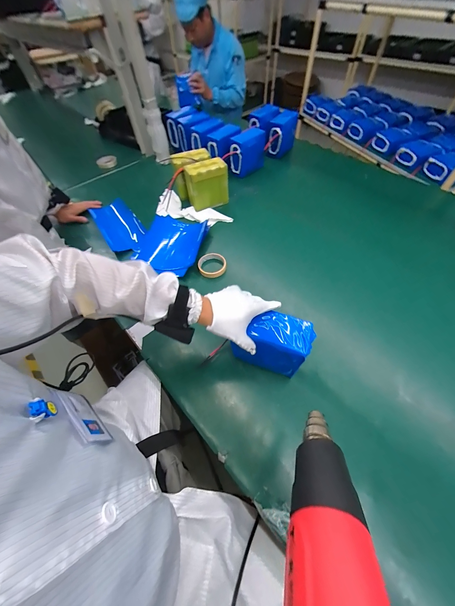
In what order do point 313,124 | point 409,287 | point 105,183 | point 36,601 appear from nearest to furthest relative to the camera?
point 36,601
point 409,287
point 105,183
point 313,124

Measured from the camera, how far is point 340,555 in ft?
0.544

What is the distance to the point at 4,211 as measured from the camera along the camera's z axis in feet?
1.502

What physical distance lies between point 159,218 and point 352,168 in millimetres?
817

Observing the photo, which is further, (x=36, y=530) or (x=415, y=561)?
(x=415, y=561)

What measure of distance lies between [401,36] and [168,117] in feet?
6.481

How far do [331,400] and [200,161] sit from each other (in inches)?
33.31

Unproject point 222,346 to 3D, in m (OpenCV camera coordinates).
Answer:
(-0.011, 0.108, 0.554)

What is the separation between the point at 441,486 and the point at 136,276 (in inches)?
24.74

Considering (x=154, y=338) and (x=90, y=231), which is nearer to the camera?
(x=154, y=338)

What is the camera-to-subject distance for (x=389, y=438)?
45.0 cm

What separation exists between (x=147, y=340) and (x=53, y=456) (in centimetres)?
35.4

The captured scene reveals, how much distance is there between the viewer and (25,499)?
18.1cm

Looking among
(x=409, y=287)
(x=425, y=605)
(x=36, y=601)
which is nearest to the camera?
(x=36, y=601)

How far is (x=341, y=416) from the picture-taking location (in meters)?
0.489

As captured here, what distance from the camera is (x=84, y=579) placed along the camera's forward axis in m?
0.188

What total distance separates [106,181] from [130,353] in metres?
0.848

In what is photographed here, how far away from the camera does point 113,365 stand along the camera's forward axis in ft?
3.848

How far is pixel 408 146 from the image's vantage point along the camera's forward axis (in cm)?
108.5

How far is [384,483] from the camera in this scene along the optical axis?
16.27 inches

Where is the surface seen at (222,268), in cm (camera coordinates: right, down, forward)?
(-1.4, -10.5, 67.9)

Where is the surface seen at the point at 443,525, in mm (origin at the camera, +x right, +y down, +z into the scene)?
(349, 362, 365)
